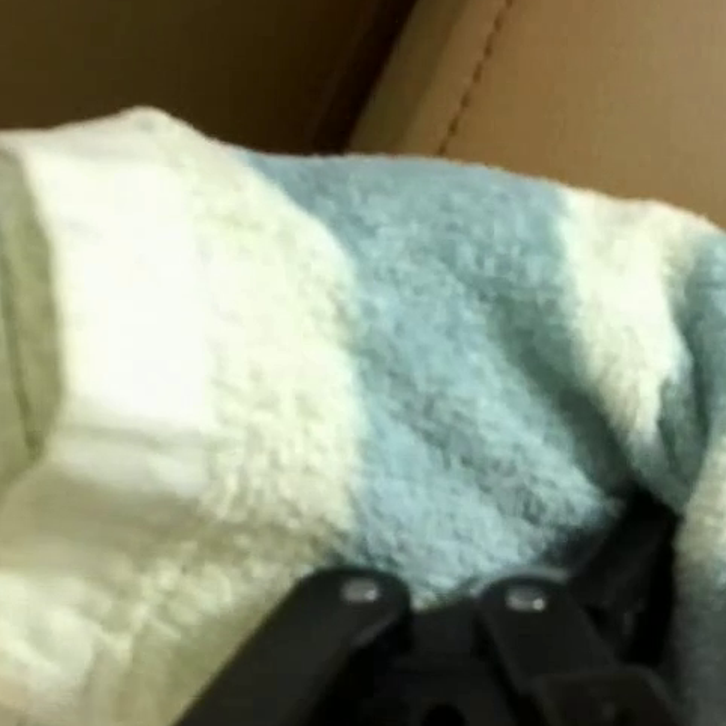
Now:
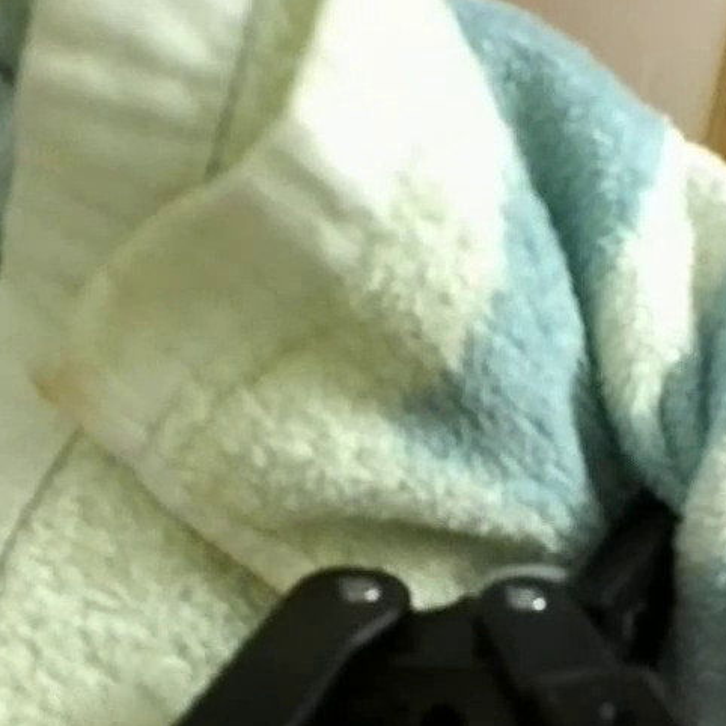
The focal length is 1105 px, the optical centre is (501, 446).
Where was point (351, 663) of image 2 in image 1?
on the gripper
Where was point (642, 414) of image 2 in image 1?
moved
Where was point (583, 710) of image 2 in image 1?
on the gripper
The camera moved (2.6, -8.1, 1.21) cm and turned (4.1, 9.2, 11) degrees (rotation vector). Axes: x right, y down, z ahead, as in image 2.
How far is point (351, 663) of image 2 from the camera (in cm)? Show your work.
Same point in image 1: it moves with the camera, so can't triangulate
Depth ≈ 11.4 cm
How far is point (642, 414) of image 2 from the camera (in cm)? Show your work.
Same point in image 1: it moved, so can't triangulate
Depth ≈ 14.8 cm
